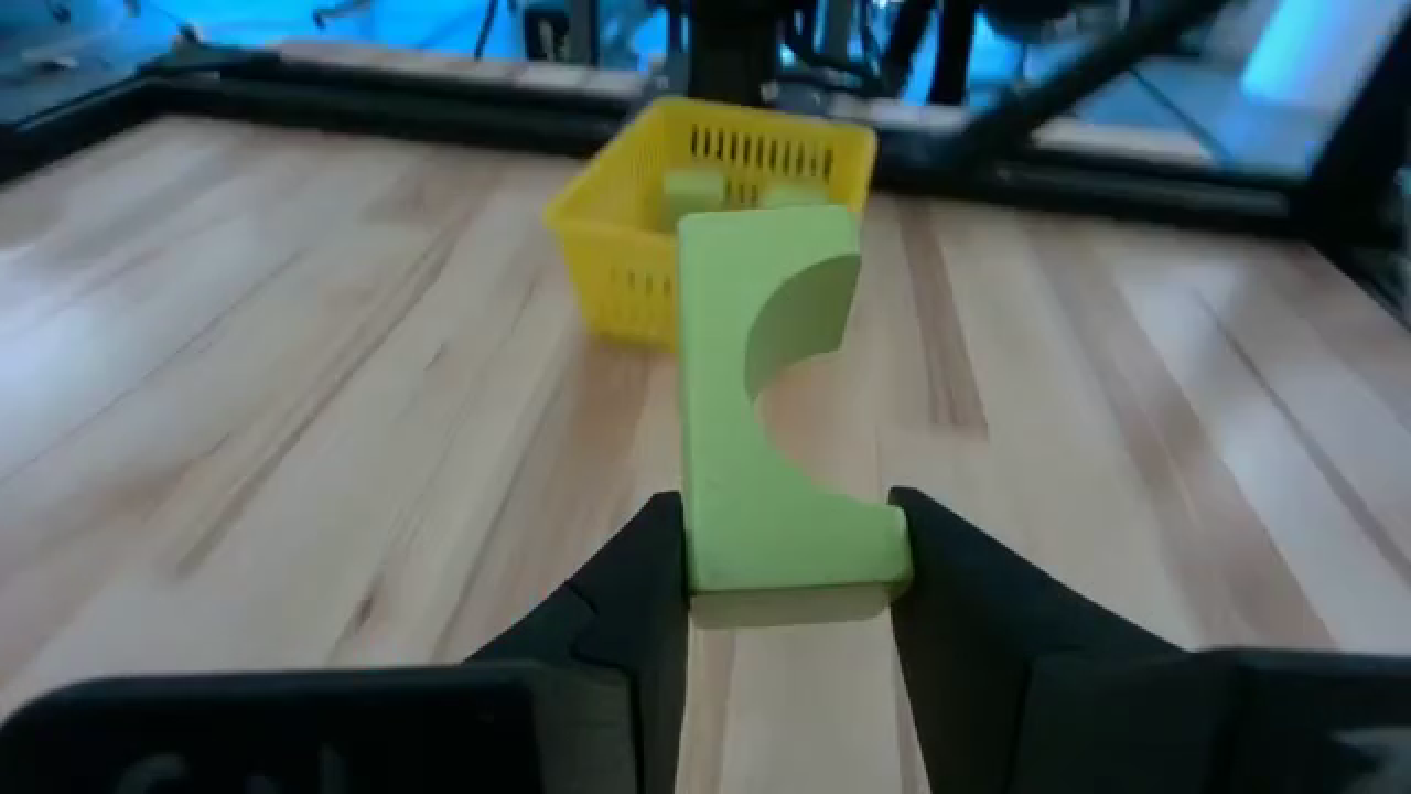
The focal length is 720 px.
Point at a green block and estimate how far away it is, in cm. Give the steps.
Position in the image: (693, 186)
Edge pixels: (664, 198), (726, 198)
Size in the image = 726 - 664 = 62 px
Real size ~ 3.0 cm
Depth = focal length * real size / size in the image = 720 * 3.0 / 62 = 34.8 cm
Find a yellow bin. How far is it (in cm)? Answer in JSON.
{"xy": [688, 133], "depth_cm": 36.8}
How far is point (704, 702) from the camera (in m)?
0.18
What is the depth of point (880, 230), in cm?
40.0
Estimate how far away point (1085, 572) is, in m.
0.22
